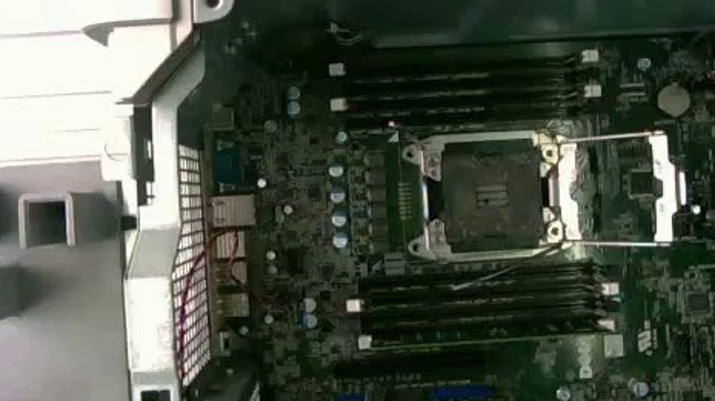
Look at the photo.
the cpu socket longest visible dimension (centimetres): 13.9
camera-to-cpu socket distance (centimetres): 36.3
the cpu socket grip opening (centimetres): 6.8
